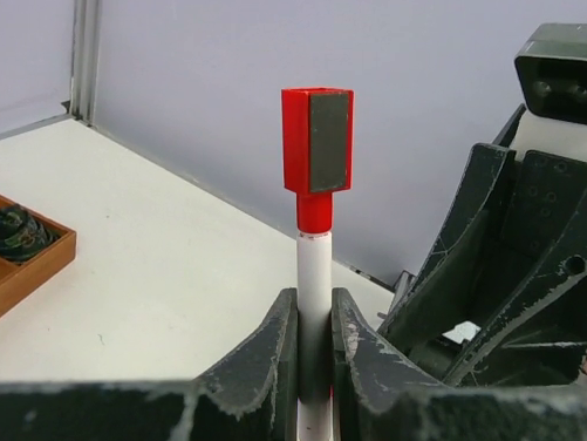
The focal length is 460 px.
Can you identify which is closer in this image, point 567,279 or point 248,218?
point 567,279

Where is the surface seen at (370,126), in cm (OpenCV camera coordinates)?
(13.1, -15.8, 77.0)

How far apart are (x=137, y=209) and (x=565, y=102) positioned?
671 mm

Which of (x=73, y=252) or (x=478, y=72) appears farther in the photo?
(x=478, y=72)

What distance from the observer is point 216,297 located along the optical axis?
2.160 feet

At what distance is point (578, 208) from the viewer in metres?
0.19

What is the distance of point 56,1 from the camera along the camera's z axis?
2.702 ft

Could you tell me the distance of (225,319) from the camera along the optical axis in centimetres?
63.1

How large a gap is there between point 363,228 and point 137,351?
463 mm

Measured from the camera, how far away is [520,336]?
191 millimetres

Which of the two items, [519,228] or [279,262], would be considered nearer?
[519,228]

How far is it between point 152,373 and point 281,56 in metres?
0.53

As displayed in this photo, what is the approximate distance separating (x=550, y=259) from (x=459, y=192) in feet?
0.19

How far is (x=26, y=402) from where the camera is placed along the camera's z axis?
0.03m

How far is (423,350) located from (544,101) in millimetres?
138

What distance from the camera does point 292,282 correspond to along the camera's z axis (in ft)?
2.42

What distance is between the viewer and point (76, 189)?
0.75 m

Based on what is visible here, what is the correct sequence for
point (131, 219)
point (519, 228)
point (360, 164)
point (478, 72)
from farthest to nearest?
point (360, 164) > point (131, 219) > point (478, 72) > point (519, 228)

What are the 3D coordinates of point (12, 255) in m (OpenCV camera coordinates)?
(-0.327, 0.041, 0.548)

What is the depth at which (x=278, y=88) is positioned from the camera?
803 mm

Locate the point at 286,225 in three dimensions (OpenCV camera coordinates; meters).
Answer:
(-0.013, 0.011, 0.896)

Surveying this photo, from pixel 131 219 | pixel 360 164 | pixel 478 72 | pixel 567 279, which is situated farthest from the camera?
pixel 360 164

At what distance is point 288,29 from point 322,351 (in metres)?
0.72
